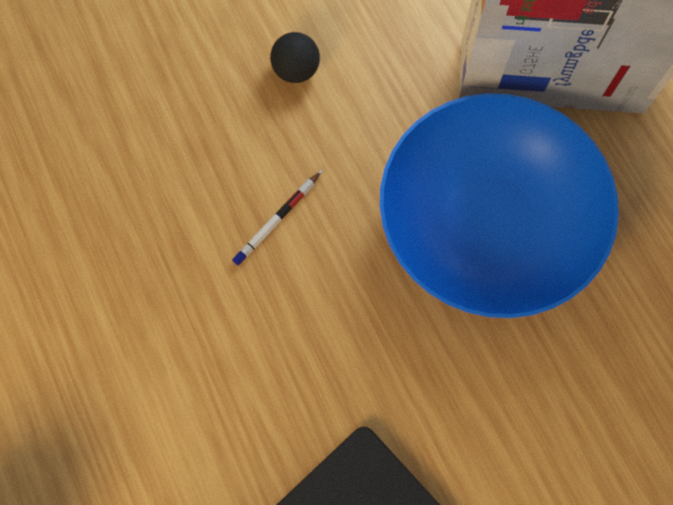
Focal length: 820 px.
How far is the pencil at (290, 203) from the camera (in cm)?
69.2
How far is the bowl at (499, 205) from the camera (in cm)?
63.1
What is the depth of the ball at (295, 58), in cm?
67.5
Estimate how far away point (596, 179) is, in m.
0.652
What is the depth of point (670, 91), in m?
0.713
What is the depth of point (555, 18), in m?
0.582
